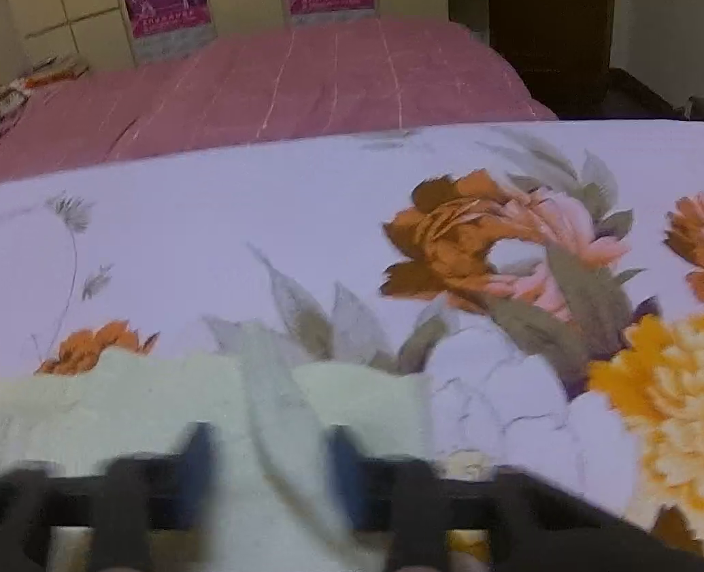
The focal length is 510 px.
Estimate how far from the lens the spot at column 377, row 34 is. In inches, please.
61.0

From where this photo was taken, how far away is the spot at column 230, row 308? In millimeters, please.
222

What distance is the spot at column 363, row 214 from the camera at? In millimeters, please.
270

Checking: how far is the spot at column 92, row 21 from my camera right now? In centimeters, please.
193.8

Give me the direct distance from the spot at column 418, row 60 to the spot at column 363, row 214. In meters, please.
1.210

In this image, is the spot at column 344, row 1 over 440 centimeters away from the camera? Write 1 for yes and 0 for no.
0

